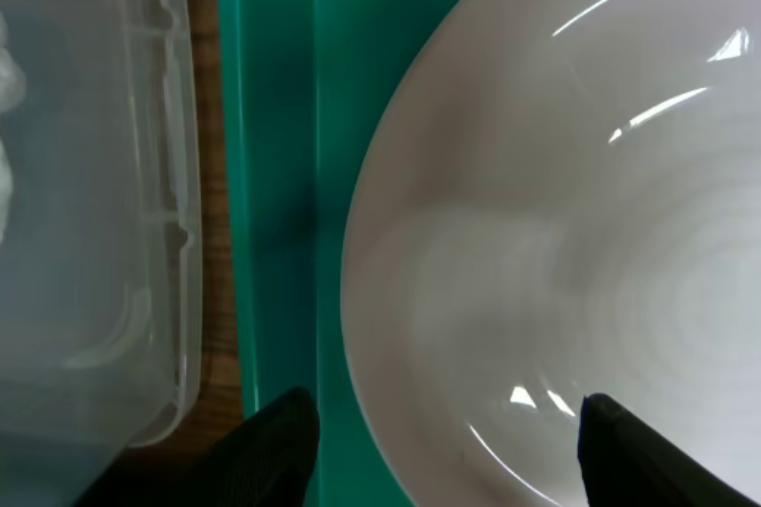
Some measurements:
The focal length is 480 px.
Query: Estimate depth: the white plate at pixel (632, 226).
A) 61 mm
B) 33 mm
C) 112 mm
Result: C)
Query: How far should the end effector advance along its axis to be level with the teal plastic tray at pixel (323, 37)?
A) 27 mm
B) 53 mm
Result: B)
Query: The teal plastic tray relative to the end effector axis, up/down, as seen from the wrist camera?
A) 67 mm up
B) 67 mm down
Result: A)
Query: Is the teal plastic tray left or right of the gripper, and by how much?
A) 29 mm to the left
B) 29 mm to the right
Result: A)
Query: Is the white plate on the left or right of the gripper as seen in the photo?
A) left
B) right
Result: B)
Query: Point the gripper at the white plate: going by the camera picture, up or down?
A) down
B) up
Result: B)
